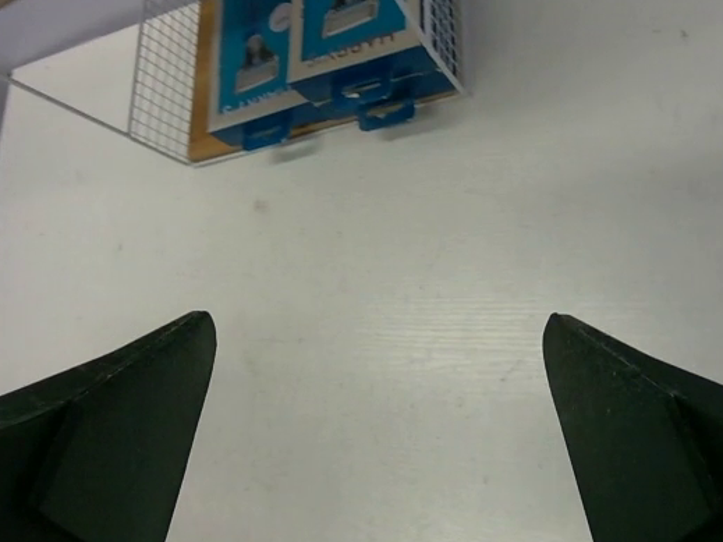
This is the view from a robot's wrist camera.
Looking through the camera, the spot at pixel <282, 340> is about 477mm away.
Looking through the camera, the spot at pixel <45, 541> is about 80mm away.
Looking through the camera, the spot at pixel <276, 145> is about 520mm away.
